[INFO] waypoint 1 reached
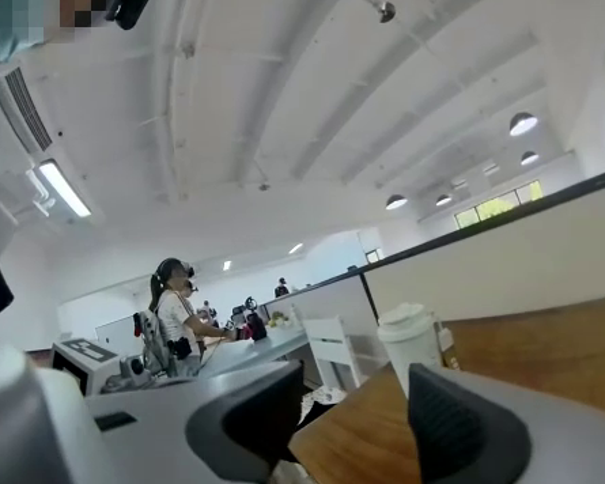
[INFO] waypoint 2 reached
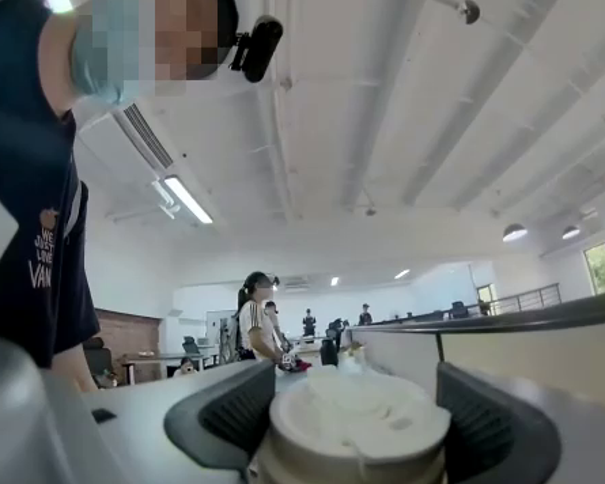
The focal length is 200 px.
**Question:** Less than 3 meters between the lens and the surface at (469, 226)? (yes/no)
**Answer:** No.

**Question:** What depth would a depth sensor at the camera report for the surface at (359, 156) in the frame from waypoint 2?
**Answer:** Approximately 3.23 meters.

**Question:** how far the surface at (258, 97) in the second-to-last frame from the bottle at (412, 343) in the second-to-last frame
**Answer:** Around 3.35 meters, point to point.

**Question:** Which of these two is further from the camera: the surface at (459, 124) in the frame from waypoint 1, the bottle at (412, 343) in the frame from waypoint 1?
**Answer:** The surface at (459, 124) in the frame from waypoint 1 sits farther back.

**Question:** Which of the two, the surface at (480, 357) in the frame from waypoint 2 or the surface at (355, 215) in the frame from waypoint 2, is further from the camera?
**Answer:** The surface at (355, 215) in the frame from waypoint 2 is more distant.

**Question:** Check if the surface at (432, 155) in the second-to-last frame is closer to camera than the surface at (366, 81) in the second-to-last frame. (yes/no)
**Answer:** No.

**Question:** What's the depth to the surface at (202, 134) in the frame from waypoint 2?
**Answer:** Roughly 2.58 meters.

